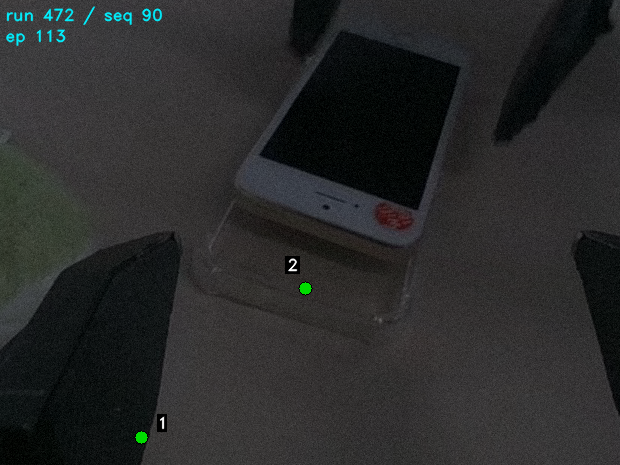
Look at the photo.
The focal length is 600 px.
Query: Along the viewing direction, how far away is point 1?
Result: 3 in
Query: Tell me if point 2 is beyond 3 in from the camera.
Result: yes
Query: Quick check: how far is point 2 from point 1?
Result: 3 in
